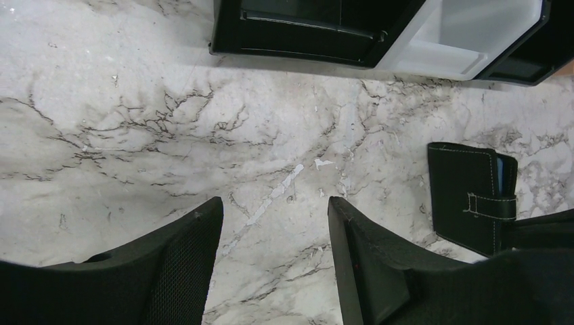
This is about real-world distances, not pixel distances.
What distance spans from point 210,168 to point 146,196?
4.4 cm

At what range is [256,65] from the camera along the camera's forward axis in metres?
0.21

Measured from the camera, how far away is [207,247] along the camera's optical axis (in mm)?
121

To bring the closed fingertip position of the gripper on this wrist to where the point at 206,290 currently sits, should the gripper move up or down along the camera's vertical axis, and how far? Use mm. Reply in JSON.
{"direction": "down", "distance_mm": 32}

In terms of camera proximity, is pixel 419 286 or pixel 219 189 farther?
pixel 219 189

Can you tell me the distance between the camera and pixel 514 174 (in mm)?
250

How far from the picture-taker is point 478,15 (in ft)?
0.81

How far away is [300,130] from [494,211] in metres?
0.18

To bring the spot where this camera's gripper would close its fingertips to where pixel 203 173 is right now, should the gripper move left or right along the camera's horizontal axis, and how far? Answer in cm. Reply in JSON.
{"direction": "left", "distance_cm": 5.2}

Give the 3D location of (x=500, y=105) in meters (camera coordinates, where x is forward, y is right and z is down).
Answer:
(0.355, 0.258, -0.074)

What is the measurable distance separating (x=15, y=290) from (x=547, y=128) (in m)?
0.56

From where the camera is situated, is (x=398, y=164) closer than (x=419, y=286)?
No

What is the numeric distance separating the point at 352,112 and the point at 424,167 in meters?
0.11

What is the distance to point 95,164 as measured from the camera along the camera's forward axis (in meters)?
0.17

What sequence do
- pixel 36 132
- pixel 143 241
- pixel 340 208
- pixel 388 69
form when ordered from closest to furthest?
pixel 143 241 → pixel 340 208 → pixel 36 132 → pixel 388 69

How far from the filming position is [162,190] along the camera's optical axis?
18.9 centimetres

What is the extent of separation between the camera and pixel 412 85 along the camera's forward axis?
0.28 meters

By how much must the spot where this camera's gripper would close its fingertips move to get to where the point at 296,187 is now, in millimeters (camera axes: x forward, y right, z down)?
(87, 12, -2)

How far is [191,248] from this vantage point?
0.10 m

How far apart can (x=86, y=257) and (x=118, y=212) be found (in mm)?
32

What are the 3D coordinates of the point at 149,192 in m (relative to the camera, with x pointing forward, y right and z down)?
(0.186, -0.089, 0.017)

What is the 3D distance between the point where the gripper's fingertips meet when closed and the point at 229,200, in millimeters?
73

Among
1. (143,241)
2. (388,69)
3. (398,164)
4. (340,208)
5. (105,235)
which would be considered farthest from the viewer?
(398,164)

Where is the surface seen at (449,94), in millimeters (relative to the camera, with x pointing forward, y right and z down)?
(307, 169, -76)

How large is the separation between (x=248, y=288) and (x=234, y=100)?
14.4 cm

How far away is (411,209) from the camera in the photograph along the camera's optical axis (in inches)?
12.05

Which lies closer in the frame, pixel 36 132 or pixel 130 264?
pixel 130 264
